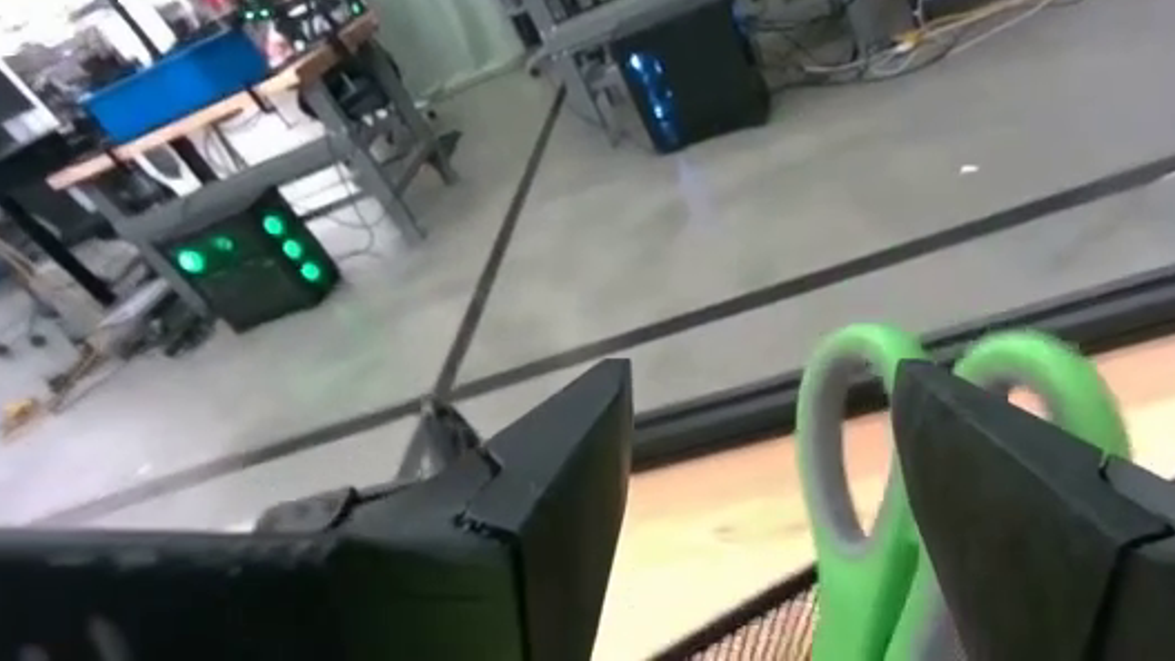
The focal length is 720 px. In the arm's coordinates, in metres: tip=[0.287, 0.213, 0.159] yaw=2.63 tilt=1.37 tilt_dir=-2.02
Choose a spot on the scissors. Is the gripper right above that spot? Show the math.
Scissors: pixel (880, 595)
Going straight down, the gripper lands at: (830, 627)
Error right in the picture ≈ 0.011 m
Error up in the picture ≈ -0.002 m
Picture right, in the arm's axes = (cos(yaw), sin(yaw)) = (cos(2.63), sin(2.63)) = (-0.872, 0.490)
Picture up, in the arm's axes = (-sin(yaw), cos(yaw)) = (-0.490, -0.872)
Move = error right × picture right + error up × picture up = 0.011 × (-0.872, 0.490) + (-0.002) × (-0.490, -0.872) = (-0.009, 0.007) m
Goal = tip + move = (0.287, 0.213) + (-0.009, 0.007) = (0.278, 0.220) m
Length of the move = √((-0.009)² + 0.007²) = 0.011 m
Lined up (within 0.02 m)? 0.011 < 0.02, so yes
